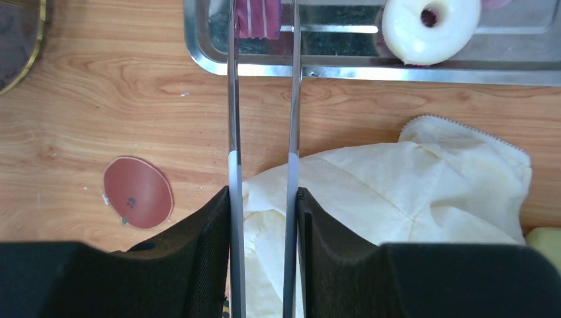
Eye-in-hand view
<question>Tell me the distance from the viewpoint to the white donut at pixel (x=431, y=20).
[A] 21.8 cm [B] 30.6 cm</question>
<answer>[A]</answer>
<question>Pixel (x=303, y=100) farther than pixel (x=187, y=297) by?
[A] 20.1 cm [B] 39.5 cm [C] 28.2 cm [D] 14.3 cm</question>
<answer>[A]</answer>
<question>How far back from the lens is the rectangular steel tray at pixel (x=397, y=72)?
[A] 42.1 cm [B] 14.0 cm [C] 24.3 cm [D] 8.1 cm</question>
<answer>[C]</answer>
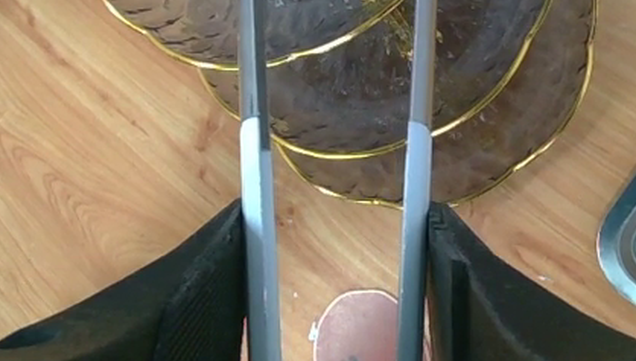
<question>Tell me the distance from the viewpoint to pixel (x=70, y=192).
[A] 28.5 cm [B] 54.6 cm</question>
<answer>[B]</answer>
<question>Pixel (x=341, y=83) farther than pixel (x=152, y=328) by?
[A] 25.2 cm [B] 53.9 cm [C] 115.4 cm</question>
<answer>[A]</answer>
<question>How far back from the lens is pixel (x=125, y=195)?
[A] 52.6 cm [B] 31.4 cm</question>
<answer>[A]</answer>
